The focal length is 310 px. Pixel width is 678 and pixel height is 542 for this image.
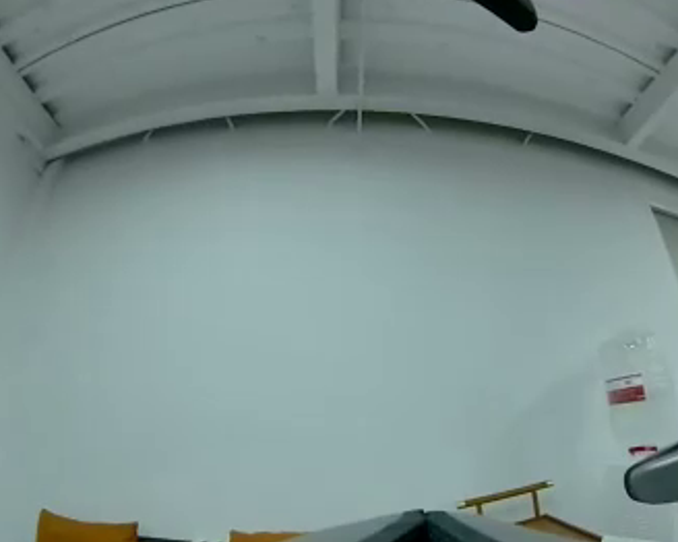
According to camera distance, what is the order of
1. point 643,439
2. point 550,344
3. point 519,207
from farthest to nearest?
1. point 519,207
2. point 550,344
3. point 643,439

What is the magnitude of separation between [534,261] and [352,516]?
1.531m

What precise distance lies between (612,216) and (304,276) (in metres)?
1.998

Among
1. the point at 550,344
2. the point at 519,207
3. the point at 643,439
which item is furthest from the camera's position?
the point at 519,207

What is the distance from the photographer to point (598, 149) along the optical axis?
1.926 metres

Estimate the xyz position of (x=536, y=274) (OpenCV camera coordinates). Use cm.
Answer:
(101.7, -2.7, 144.4)

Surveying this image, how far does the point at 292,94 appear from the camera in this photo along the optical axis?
1.798 meters

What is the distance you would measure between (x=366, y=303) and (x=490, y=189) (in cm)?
101.0

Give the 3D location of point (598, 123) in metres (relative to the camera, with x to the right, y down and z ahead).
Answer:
(1.739, -1.192, 1.760)

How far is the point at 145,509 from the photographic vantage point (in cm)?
104.0

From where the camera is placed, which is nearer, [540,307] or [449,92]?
[540,307]

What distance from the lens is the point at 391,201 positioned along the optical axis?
5.419 feet

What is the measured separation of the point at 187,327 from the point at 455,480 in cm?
137.2

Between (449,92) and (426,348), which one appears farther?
(449,92)

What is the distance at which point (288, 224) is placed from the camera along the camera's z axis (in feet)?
5.310

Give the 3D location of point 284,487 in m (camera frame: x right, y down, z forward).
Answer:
(-0.259, 0.837, 1.071)

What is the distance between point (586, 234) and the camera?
5.125 feet

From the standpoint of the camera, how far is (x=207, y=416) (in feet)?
4.013

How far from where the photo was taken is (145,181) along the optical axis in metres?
1.857

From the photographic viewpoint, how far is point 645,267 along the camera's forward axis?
146.6 cm

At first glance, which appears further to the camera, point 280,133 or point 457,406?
point 280,133

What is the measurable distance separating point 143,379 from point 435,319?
1357mm

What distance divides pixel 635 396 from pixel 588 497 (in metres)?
0.509
